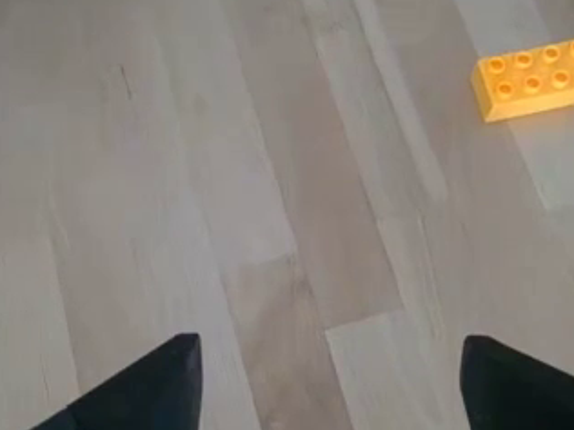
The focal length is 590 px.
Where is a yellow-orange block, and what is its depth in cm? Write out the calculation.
Pixel: (538, 80)
Edges: (530, 50), (542, 109)
Size in the image = √((542 − 530)² + (109 − 50)²) = 60 px
True size ≈ 3.5 cm
Distance from the camera = focal length × true size ÷ size in the image = 590 × 3.5 ÷ 60 = 34.4 cm
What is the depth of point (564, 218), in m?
0.335
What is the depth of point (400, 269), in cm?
33.5
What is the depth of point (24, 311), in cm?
34.3
